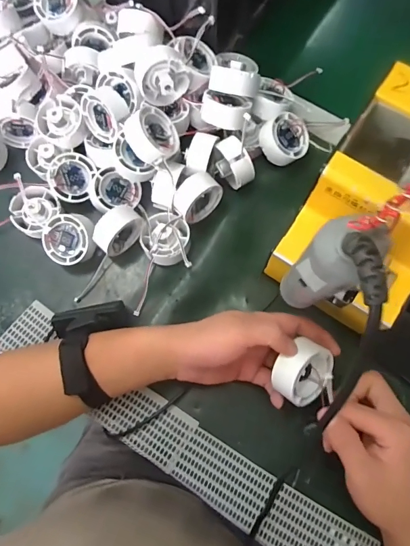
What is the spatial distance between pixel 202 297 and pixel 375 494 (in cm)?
23.2

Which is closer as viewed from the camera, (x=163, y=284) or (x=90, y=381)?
(x=90, y=381)

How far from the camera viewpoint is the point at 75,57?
0.45 m

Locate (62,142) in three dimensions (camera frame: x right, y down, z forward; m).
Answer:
(-0.164, -0.151, 0.438)

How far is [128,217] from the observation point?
1.294 feet

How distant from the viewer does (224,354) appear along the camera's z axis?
1.026ft

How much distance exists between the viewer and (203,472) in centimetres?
37.6

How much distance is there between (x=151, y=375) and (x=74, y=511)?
0.416 feet

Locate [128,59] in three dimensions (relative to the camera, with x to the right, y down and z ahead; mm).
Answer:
(-83, -235, 415)

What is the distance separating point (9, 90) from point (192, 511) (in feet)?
1.65

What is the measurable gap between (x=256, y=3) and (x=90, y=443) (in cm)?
64.1

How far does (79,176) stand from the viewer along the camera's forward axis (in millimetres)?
433

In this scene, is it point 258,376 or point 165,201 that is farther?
point 165,201

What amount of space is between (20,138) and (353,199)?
38.6cm

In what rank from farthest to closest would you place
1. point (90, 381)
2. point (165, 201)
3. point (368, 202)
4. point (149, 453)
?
point (165, 201) > point (149, 453) > point (90, 381) > point (368, 202)

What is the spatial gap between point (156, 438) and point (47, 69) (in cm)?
42.6

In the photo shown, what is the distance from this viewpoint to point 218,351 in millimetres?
313

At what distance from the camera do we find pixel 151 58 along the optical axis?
0.39m

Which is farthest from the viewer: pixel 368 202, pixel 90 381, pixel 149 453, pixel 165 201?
pixel 165 201

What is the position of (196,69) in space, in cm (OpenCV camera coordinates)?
(-1.0, -22.9, 42.6)

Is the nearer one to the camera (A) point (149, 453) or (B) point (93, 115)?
(A) point (149, 453)

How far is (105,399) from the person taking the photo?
351 millimetres

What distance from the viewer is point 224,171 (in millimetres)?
425
